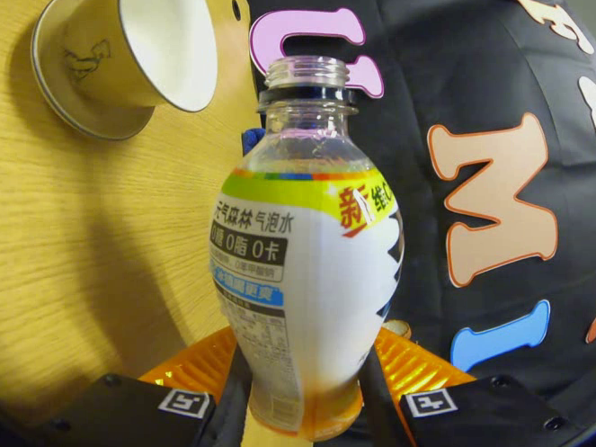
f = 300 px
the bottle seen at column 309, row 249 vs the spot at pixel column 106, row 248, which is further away The spot at pixel column 106, row 248.
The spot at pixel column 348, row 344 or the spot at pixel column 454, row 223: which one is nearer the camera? The spot at pixel column 348, row 344.
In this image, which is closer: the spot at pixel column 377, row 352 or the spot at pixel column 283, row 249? The spot at pixel column 283, row 249.
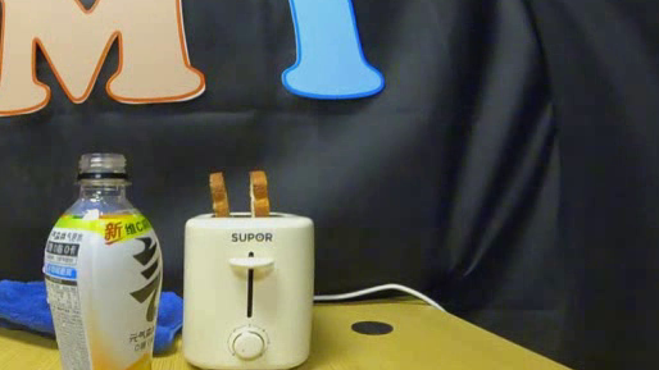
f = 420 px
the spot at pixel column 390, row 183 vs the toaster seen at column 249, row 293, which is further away The spot at pixel column 390, row 183.
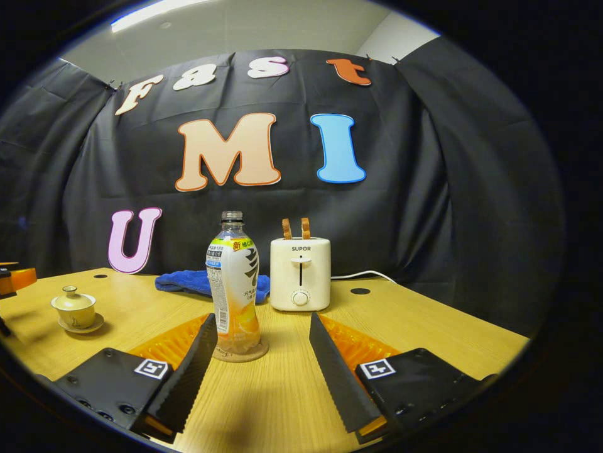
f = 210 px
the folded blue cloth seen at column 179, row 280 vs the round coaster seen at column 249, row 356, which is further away The folded blue cloth.
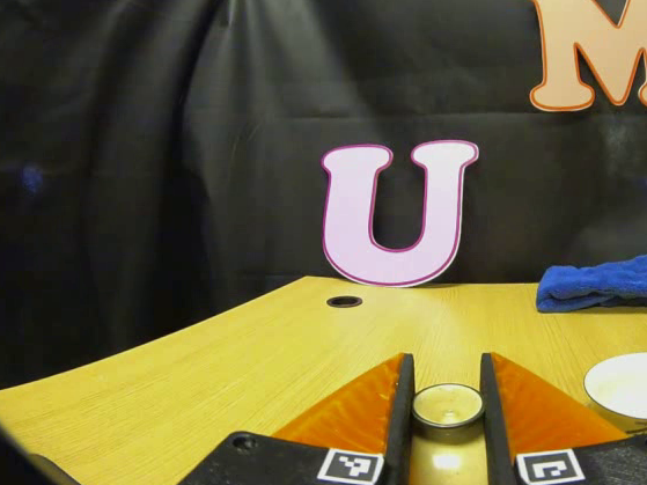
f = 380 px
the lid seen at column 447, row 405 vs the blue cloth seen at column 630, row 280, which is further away The blue cloth.
